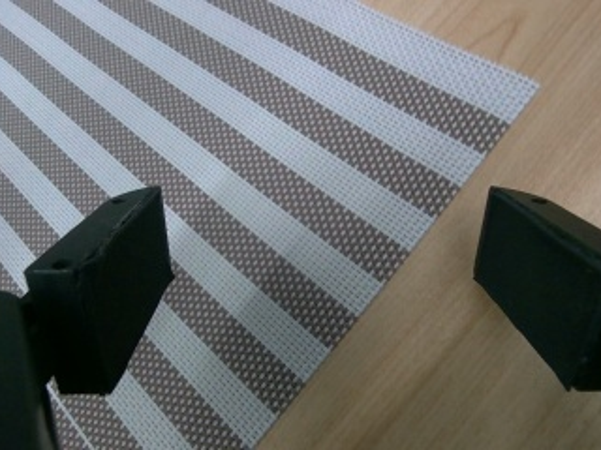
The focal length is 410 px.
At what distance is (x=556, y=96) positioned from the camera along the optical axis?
0.114 metres

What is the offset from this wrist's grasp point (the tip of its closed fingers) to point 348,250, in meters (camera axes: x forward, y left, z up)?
(0.009, -0.009, -0.012)

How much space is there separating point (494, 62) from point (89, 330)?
126 millimetres

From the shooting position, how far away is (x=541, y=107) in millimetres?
114

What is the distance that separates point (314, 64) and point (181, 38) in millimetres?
57

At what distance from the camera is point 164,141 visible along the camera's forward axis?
0.144m

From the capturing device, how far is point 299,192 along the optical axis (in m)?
0.126

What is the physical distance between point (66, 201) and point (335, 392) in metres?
0.116

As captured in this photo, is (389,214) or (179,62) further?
(179,62)

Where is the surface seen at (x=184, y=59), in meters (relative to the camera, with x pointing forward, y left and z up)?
(0.153, 0.043, 0.063)

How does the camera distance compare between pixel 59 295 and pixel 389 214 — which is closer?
pixel 59 295

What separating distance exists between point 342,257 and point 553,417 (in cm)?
6.3

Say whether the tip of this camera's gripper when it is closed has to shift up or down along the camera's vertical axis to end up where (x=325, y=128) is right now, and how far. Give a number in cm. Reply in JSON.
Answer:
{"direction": "up", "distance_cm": 2.6}

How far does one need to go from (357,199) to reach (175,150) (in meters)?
0.067

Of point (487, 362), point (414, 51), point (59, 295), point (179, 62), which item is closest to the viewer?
point (59, 295)

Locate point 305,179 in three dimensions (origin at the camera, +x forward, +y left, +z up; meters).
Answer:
(0.126, -0.001, 0.014)

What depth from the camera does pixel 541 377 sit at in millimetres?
97

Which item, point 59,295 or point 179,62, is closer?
point 59,295

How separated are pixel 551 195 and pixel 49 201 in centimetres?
16.6

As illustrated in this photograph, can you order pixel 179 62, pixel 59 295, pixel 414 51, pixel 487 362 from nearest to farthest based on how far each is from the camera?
pixel 59 295, pixel 487 362, pixel 414 51, pixel 179 62

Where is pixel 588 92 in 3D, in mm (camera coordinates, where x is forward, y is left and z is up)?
(112, -80, 37)

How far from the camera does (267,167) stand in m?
0.131

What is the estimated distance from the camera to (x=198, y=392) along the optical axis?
0.117m

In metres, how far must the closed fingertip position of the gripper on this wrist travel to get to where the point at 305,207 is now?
0.016

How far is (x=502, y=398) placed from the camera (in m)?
0.098

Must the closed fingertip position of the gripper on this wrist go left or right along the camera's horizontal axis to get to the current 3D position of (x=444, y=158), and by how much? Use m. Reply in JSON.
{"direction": "right", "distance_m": 0.037}

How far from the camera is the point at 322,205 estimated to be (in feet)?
0.402
